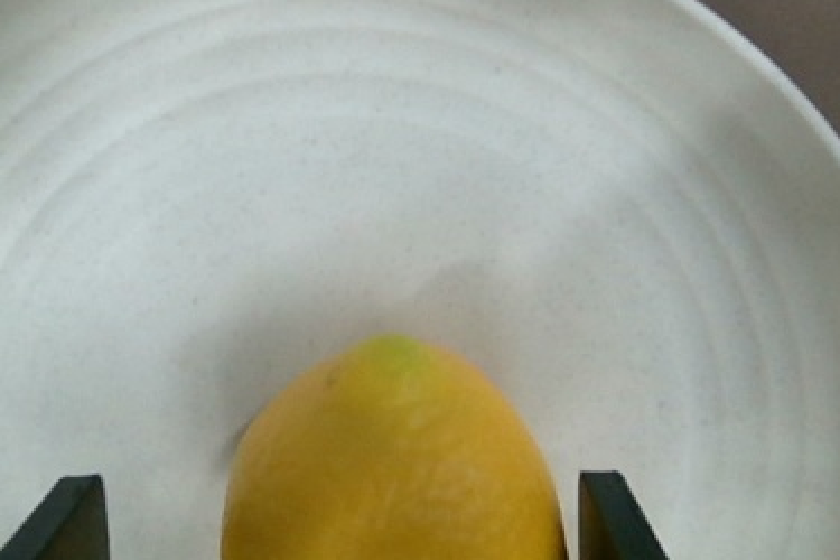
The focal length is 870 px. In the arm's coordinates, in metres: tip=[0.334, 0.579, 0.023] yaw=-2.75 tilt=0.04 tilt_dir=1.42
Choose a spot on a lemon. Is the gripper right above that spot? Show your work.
Lemon: at (390, 538)
Going straight down, the gripper lands at: (342, 493)
Gap right in the image ~ 0.011 m
Gap up in the image ~ 0.011 m, after correcting for the viewing angle (in raw pixels, the point is below the landing spot)
Image right, in the arm's axes = (cos(yaw), sin(yaw)) = (cos(-2.75), sin(-2.75)) = (-0.924, -0.382)
Image up, in the arm's axes = (-sin(yaw), cos(yaw)) = (0.382, -0.924)
Move = gap right * image right + gap up * image up = 0.011 * (-0.924, -0.382) + 0.011 * (0.382, -0.924) = (-0.006, -0.014) m
Goal = tip + move = (0.334, 0.579) + (-0.006, -0.014) = (0.328, 0.565) m
Distance to move = sqrt((-0.006)**2 + (-0.014)**2) = 0.015 m
Lined up (within 0.02 m)? 0.015 < 0.02, so yes
